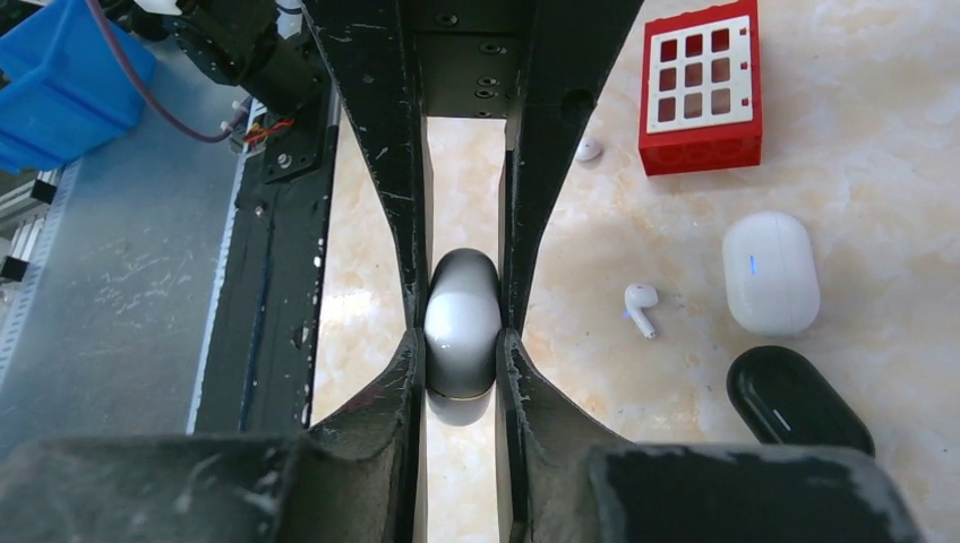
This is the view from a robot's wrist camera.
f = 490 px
### What would a ruler say the charging case at pixel (768, 251) is, lengthwise? Give it in mm. A rough figure will do. Use a full sentence.
Measured end to end, the charging case at pixel (768, 251) is approximately 63 millimetres.

